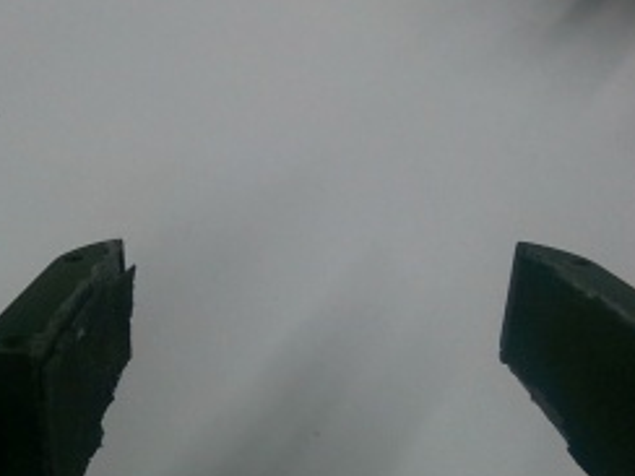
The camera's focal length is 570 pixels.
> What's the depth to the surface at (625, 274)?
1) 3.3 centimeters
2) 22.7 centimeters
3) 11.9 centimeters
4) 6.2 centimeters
2
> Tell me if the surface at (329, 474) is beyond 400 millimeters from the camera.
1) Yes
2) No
2
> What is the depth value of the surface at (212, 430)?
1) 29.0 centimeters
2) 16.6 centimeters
2
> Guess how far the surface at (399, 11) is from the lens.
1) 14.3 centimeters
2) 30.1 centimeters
2
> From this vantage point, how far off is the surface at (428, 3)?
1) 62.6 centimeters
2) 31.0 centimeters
2
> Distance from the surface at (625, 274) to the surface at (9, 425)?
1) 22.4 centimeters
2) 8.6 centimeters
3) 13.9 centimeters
1
